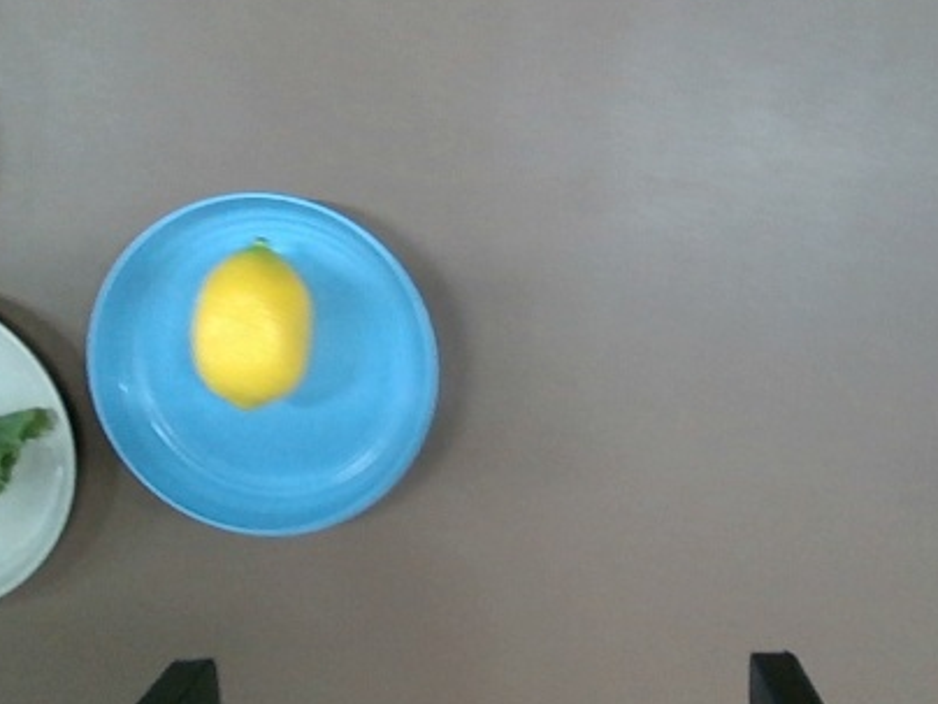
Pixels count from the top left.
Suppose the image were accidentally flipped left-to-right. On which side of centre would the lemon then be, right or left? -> Right.
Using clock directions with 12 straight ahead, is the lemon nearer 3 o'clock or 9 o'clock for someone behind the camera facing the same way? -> 9 o'clock.
